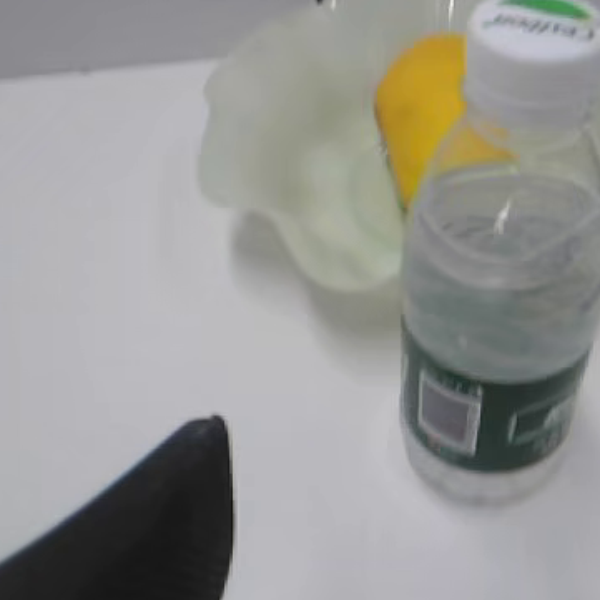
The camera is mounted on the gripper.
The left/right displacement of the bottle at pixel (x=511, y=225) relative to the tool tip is 2.1 centimetres right.
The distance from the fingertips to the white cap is 9.7 centimetres.
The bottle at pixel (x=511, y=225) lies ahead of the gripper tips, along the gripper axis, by 9.2 centimetres.
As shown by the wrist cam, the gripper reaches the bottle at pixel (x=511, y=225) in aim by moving up.
